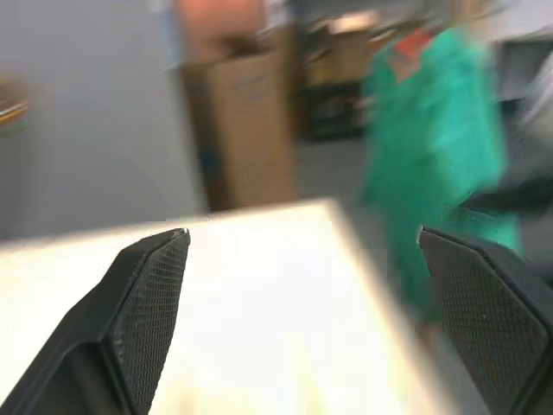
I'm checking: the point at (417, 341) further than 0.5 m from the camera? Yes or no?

No

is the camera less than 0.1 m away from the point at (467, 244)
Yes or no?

Yes

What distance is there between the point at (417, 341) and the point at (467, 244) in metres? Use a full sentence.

The direct distance between the point at (417, 341) and the point at (467, 244) works out to 0.191 m.

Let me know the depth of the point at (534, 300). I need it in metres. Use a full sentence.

The distance from the camera to the point at (534, 300) is 0.061 m.

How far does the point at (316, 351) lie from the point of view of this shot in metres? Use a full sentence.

The depth of the point at (316, 351) is 0.243 m.

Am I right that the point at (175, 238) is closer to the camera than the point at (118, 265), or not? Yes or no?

No

